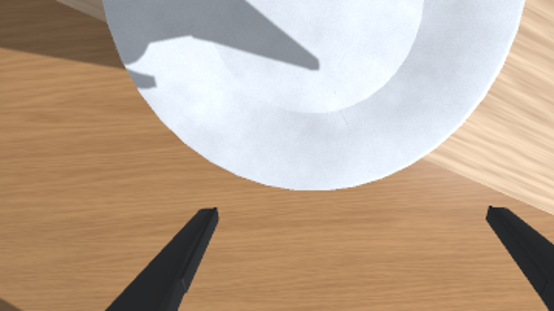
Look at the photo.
Robot self-check: advance 6 cm in gripper direction; still short of the surface at (x=234, y=64)? Reply YES or NO. Answer: YES
Tell me the sideways offset of the surface at (x=234, y=64) relative to the end effector. Answer: left 6.4 cm
